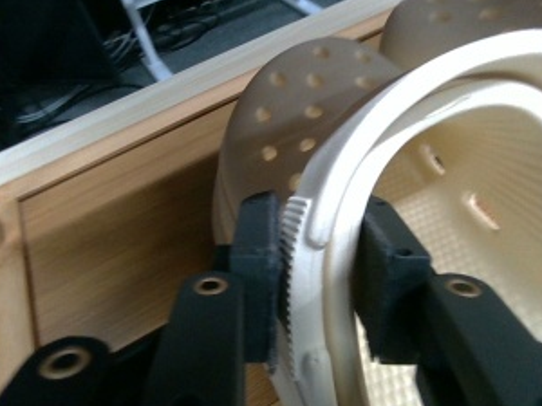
### Let me know the depth of the spot @ 120,217.
about 227 mm

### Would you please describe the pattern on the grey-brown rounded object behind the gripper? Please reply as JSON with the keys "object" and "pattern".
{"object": "grey-brown rounded object", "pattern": "pale round dots or holes spaced across the surface"}

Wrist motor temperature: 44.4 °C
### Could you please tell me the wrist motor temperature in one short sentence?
The wrist motor temperature is 44.4 °C.

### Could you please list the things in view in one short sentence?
In view are a black gripper, a cream plastic container, grey-brown rounded objects with pale spots, a wooden surface with a raised edge, and some cables in the background.

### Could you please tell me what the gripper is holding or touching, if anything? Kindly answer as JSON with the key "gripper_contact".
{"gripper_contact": "the rim of a cream-coloured plastic container"}

